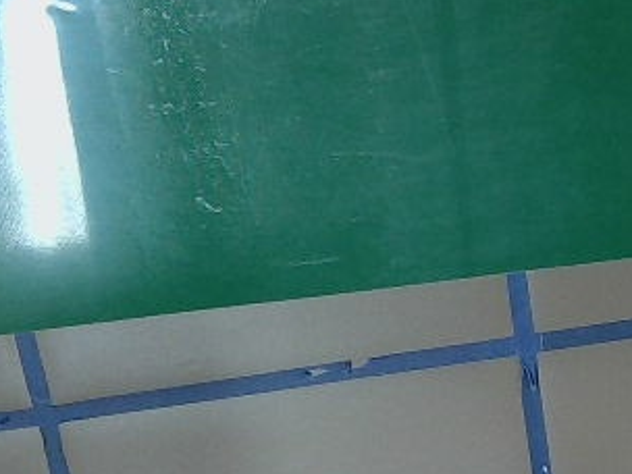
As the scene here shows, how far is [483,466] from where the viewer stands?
0.493 m

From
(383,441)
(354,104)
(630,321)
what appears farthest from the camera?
(383,441)

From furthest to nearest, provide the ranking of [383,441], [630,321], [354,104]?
[383,441], [630,321], [354,104]

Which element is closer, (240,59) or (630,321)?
(240,59)

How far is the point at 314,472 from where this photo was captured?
1.660ft

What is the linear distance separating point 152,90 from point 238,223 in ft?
0.205

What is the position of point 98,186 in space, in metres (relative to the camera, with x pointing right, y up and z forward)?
(-0.087, 0.021, 0.407)

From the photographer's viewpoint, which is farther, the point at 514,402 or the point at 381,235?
the point at 514,402

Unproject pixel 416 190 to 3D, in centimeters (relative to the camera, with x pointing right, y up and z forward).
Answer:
(4.0, 1.9, 38.9)

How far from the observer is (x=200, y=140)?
0.397 metres

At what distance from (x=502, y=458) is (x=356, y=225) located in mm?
170

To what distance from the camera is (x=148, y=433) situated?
0.512 meters

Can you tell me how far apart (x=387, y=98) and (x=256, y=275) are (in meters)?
0.091

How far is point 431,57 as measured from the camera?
14.84 inches

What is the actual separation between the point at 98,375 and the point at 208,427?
6.0cm

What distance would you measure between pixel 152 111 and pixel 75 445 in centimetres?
20.5

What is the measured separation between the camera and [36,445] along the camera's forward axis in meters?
0.522

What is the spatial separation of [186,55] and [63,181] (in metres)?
0.073

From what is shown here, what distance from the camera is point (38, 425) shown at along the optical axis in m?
0.519

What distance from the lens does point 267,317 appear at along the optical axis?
488mm

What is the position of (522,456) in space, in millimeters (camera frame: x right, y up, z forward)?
(105, -112, 489)

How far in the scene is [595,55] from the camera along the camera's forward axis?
36.7 cm

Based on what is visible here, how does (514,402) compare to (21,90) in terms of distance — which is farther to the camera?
(514,402)
